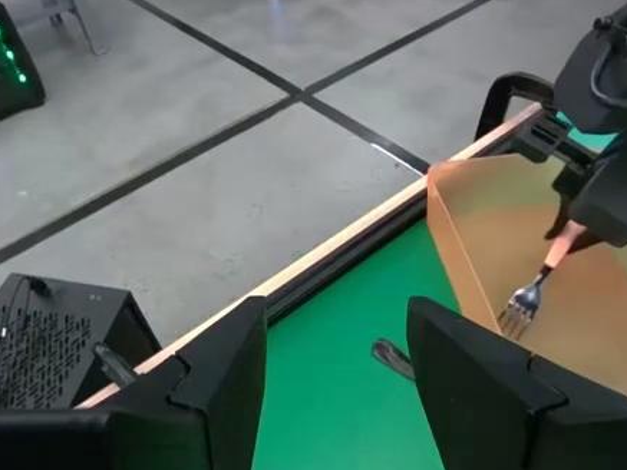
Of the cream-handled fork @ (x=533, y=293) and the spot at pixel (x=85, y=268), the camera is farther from the spot at pixel (x=85, y=268).
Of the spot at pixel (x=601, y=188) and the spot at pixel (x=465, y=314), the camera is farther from the spot at pixel (x=465, y=314).
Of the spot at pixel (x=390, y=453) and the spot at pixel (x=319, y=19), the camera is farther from the spot at pixel (x=319, y=19).
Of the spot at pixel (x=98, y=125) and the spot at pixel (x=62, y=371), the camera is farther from the spot at pixel (x=98, y=125).
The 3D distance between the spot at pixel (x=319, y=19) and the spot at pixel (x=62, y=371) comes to 257.5 centimetres.
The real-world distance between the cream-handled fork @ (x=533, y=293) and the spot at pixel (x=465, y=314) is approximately 6.7 centimetres.
